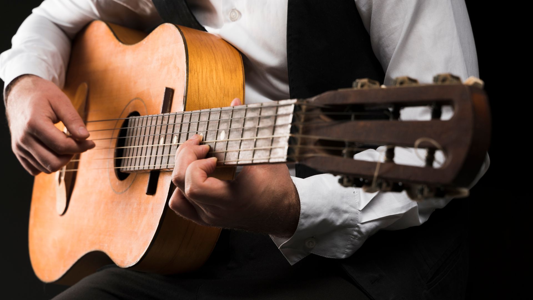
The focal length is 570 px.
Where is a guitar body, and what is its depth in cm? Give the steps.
Position in the image: (97, 185)
Edges: (75, 281), (171, 25)
Span in pixels = sqrt((171 - 75)**2 + (281 - 25)**2) = 273 px
Real span ~ 36.2 cm
Distance from the camera = focal length * real span / span in pixels = 570 * 36.2 / 273 = 75.6 cm
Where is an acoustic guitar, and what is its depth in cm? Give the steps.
Position in the image: (195, 101)
Edges: (35, 177), (489, 114)
Span in pixels = sqrt((489 - 35)**2 + (177 - 114)**2) = 458 px
Real span ~ 55.8 cm
Distance from the camera = focal length * real span / span in pixels = 570 * 55.8 / 458 = 69.4 cm
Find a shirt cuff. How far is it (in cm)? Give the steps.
Position in the image: (322, 219)
Edges: (293, 264), (338, 177)
Span in pixels = sqrt((338 - 293)**2 + (264 - 177)**2) = 98 px
Real span ~ 10.7 cm
Distance from the camera = focal length * real span / span in pixels = 570 * 10.7 / 98 = 62.2 cm
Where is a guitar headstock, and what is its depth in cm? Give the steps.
Position in the image: (394, 132)
Edges: (292, 133), (488, 135)
Span in pixels = sqrt((488 - 292)**2 + (135 - 133)**2) = 196 px
Real span ~ 15.6 cm
Distance from the camera = focal length * real span / span in pixels = 570 * 15.6 / 196 = 45.4 cm
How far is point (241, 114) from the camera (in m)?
0.55
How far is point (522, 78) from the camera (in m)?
0.79
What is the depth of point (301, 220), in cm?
62.0
